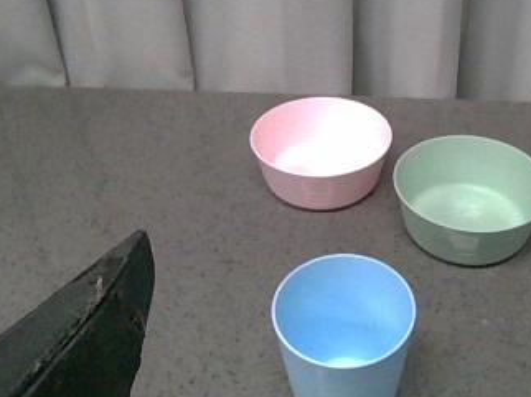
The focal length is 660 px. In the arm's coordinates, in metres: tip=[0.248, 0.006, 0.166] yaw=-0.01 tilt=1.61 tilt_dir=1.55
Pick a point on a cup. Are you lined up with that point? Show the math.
Cup: pixel (342, 308)
Spot straight below the gripper: below the image
Offset right in the image ≈ -0.020 m
Offset up in the image ≈ 0.214 m
Image right, in the arm's axes = (cos(yaw), sin(yaw)) = (cos(-0.01), sin(-0.01)) = (1.000, -0.010)
Image up, in the arm's axes = (-sin(yaw), cos(yaw)) = (0.010, 1.000)
Move = offset right · image right + offset up · image up = -0.020 · (1.000, -0.010) + 0.214 · (0.010, 1.000) = (-0.018, 0.214) m
Goal = tip + move = (0.248, 0.006) + (-0.018, 0.214) = (0.230, 0.220) m
Length of the move = √((-0.018)² + 0.214²) = 0.215 m
Lined up (within 0.02 m)? 0.215 ≥ 0.02, so no
